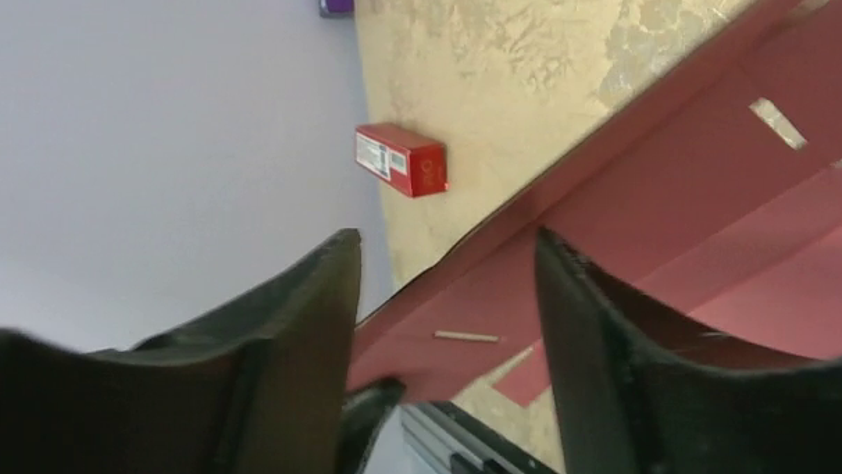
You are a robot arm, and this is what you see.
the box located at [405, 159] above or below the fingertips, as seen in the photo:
above
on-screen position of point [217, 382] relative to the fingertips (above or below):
below
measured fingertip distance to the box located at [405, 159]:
0.385 metres
